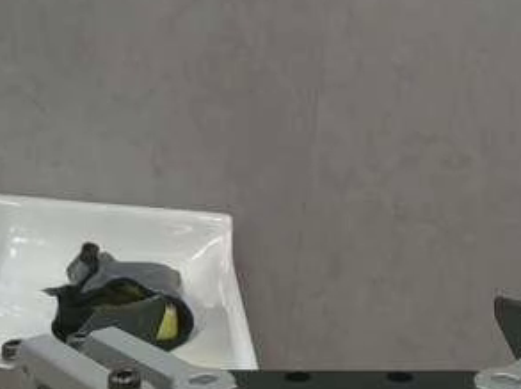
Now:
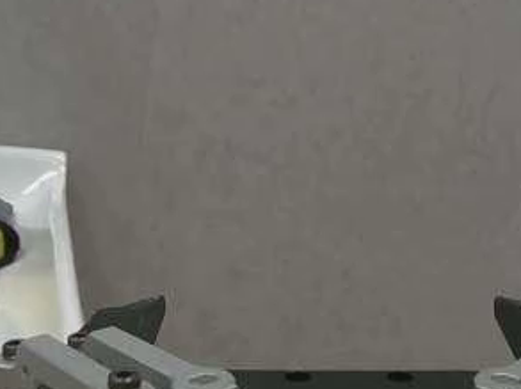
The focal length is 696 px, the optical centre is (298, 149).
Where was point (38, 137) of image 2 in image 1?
[204, 200]
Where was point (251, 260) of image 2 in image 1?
[420, 330]
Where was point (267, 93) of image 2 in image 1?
[439, 151]
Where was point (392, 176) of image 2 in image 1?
out of view
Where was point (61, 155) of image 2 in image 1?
[226, 218]
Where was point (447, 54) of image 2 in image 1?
out of view
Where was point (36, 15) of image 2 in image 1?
[204, 75]
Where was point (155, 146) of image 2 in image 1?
[321, 208]
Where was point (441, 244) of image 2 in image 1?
out of view
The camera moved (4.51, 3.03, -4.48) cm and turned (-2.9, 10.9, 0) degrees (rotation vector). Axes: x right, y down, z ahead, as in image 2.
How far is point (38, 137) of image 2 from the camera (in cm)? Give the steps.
Match in image 1: (204, 200)
Lens distortion: small
With the camera's turn undone = (204, 200) rotated by (2.9, -10.9, 0) degrees = (64, 166)
Disparity in y = 166 − 137 = 29 px
Pixels from centre = 166 − 149 = 17 px
Depth = (focal length × move down − pixels from centre × move ahead) / disparity = (696 × 3.03 − 17 × (-4.48)) / 29 = (2108.88 − (-76.16)) / 29 = 2185.04 / 29 = 75.3 cm
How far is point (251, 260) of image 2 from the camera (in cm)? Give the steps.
Match in image 1: (420, 330)
Lens distortion: small
With the camera's turn undone = (420, 330) rotated by (2.9, -10.9, 0) degrees = (286, 290)
Disparity in x = 286 − 251 = 35 px
Pixels from centre = 286 − 298 = -12 px
Depth = (focal length × move right − pixels from centre × move ahead) / disparity = (696 × 4.51 − (-12) × (-4.48)) / 35 = (3138.96 − 53.76) / 35 = 3085.2 / 35 = 88.1 cm
